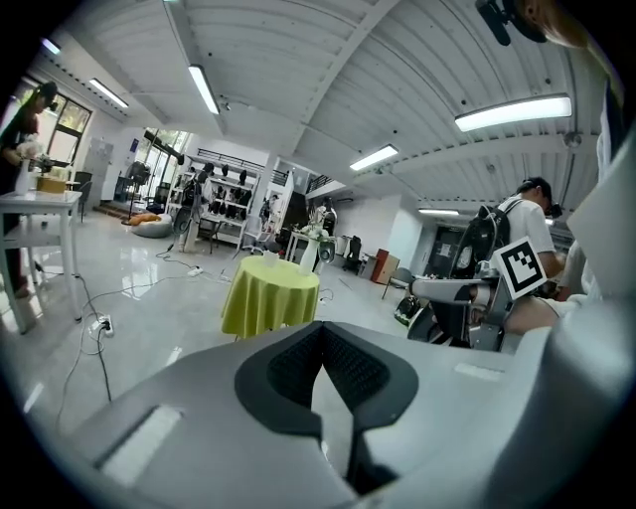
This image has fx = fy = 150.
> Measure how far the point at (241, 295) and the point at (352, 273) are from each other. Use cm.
402 cm
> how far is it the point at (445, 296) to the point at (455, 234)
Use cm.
632 cm
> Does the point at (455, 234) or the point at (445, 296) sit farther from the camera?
the point at (455, 234)
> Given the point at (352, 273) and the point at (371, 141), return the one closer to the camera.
the point at (371, 141)
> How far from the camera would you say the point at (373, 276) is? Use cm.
424 cm
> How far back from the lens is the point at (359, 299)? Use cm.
254 cm
